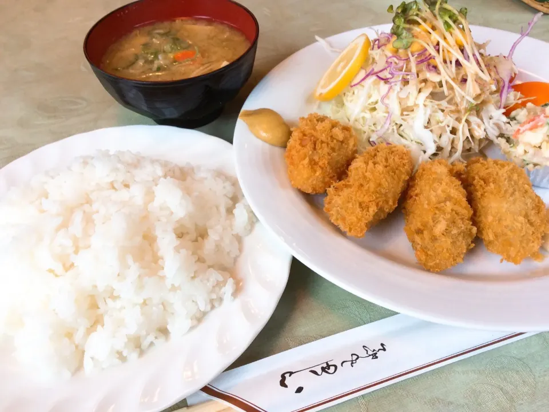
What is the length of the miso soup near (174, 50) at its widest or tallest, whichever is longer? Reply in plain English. Looks like 9.9 cm.
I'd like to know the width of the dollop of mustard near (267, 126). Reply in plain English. Maybe 1.9 cm.
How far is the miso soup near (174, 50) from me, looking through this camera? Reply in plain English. Estimated at 35.0 cm.
